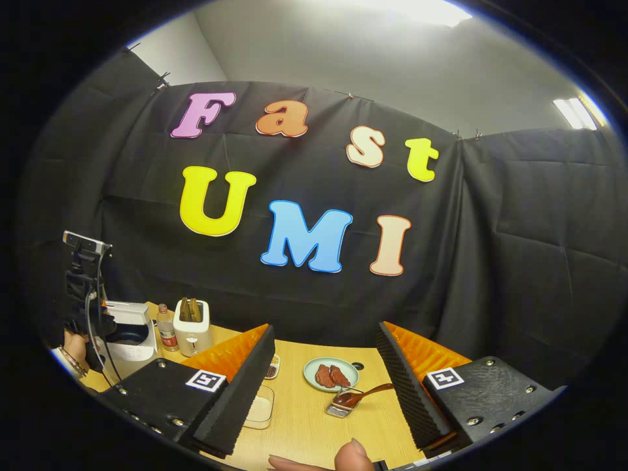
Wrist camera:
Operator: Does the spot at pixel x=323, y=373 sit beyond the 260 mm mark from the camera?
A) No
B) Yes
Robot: B
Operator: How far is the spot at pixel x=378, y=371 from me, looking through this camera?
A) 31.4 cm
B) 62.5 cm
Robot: B
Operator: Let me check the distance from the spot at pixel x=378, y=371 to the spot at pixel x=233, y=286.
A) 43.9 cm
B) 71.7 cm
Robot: B
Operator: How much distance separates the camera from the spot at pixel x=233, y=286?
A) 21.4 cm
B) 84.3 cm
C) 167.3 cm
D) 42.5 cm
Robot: B
